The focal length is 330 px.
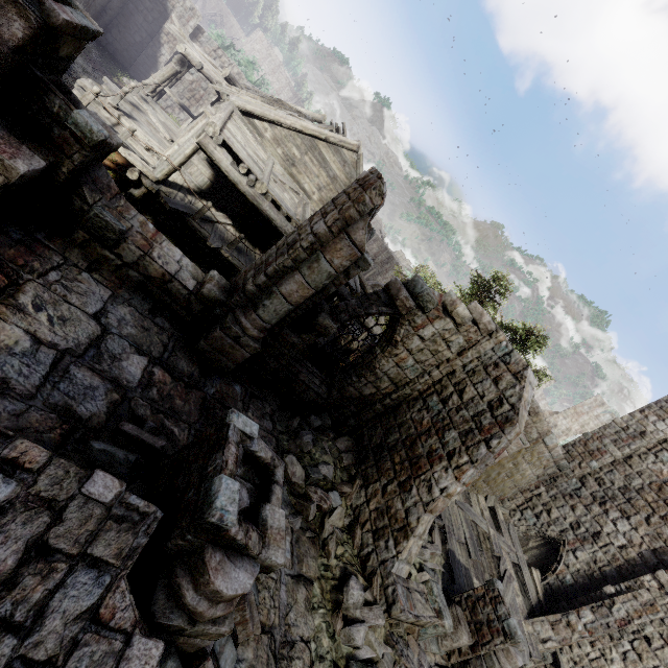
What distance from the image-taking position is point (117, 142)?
6.27 metres

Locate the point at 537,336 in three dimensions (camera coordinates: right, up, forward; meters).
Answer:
(11.83, -0.15, 19.47)

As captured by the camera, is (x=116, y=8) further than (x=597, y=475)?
Yes

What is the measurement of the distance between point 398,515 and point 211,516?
20.0ft

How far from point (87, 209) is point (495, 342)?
984 centimetres

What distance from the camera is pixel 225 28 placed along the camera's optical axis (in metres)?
59.4

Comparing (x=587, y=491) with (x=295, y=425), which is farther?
(x=587, y=491)

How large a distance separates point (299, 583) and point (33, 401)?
5410mm

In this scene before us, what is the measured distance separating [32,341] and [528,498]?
18276 millimetres

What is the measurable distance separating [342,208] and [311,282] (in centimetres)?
161

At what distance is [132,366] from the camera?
19.4 ft

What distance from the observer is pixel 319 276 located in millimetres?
6941

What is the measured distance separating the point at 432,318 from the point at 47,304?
7883mm

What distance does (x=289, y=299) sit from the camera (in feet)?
23.4

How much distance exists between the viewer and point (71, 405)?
15.4ft

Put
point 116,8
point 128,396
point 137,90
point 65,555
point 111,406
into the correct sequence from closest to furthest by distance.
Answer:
point 65,555 < point 111,406 < point 128,396 < point 137,90 < point 116,8

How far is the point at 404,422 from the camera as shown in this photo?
375 inches

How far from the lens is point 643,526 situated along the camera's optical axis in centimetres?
1241

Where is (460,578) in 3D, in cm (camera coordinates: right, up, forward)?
(426, -822, 1122)

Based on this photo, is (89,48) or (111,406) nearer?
(111,406)

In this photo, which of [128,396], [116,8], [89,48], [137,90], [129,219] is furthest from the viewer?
[116,8]

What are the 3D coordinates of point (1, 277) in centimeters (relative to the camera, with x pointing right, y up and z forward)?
(-489, 84, 491)

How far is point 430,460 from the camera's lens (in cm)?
830
